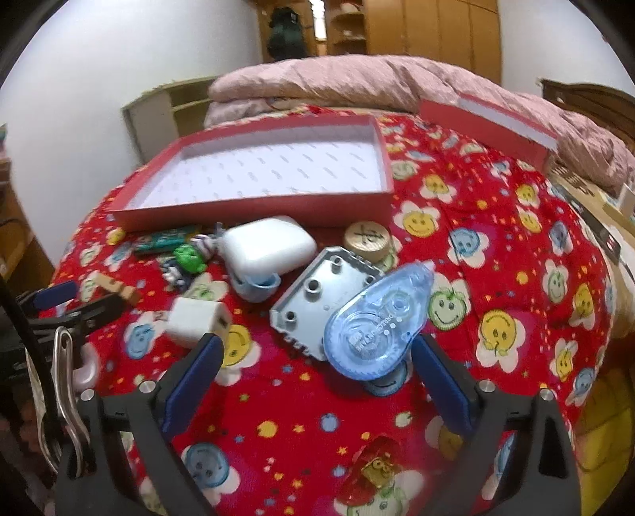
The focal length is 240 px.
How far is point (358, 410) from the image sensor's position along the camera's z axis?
0.335ft

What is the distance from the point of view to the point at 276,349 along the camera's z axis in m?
0.13

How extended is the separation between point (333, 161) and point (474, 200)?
0.474 ft

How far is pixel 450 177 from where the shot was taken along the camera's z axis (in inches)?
8.22

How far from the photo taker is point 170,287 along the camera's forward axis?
6.24 inches

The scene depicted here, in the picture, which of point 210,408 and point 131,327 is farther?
point 131,327

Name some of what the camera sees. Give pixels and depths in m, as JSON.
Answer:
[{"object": "grey plate", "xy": [314, 293], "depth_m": 0.137}, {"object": "gold cap", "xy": [367, 240], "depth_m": 0.155}, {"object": "box lid", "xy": [488, 127], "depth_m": 0.284}, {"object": "blue correction tape", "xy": [377, 325], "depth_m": 0.117}, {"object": "red box", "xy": [254, 210], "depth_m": 0.166}, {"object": "folded pink quilt", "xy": [357, 79], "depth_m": 0.602}]

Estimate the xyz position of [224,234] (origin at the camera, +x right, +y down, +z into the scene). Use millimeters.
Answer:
(-60, -20, 149)

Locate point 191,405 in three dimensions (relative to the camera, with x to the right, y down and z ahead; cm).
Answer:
(-4.7, 5.2, 7.2)

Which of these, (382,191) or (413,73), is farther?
(413,73)

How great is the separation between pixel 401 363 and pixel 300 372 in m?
0.05

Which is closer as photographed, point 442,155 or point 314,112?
point 442,155

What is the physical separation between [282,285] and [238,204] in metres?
0.07

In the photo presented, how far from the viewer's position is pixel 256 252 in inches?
5.37

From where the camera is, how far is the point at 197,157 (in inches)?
11.75

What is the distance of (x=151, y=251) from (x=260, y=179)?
0.13 meters

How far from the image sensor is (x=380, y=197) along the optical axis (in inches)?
5.90

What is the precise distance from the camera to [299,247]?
148 mm
